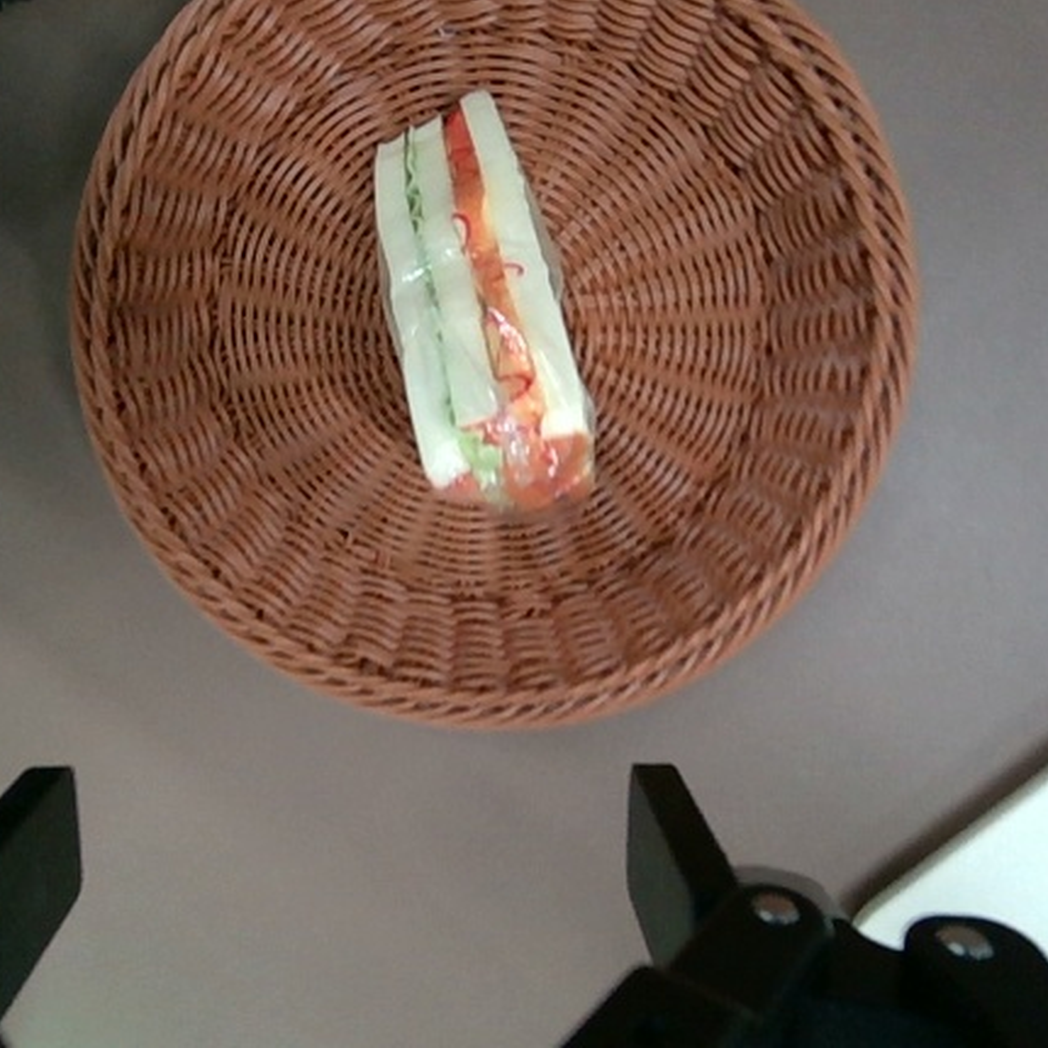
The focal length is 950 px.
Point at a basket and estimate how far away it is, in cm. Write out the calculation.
Pixel: (715, 98)
Opposite edges: (74, 302), (915, 302)
Size in pixels = 915 − 74 = 841 px
Physical size ≈ 29.2 cm
Depth = focal length × physical size ÷ size in pixels = 950 × 29.2 ÷ 841 = 33.0 cm
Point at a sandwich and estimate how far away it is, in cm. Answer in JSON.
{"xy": [476, 305], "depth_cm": 27.9}
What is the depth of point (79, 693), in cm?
43.0
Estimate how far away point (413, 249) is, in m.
0.30
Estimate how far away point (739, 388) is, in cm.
37.3
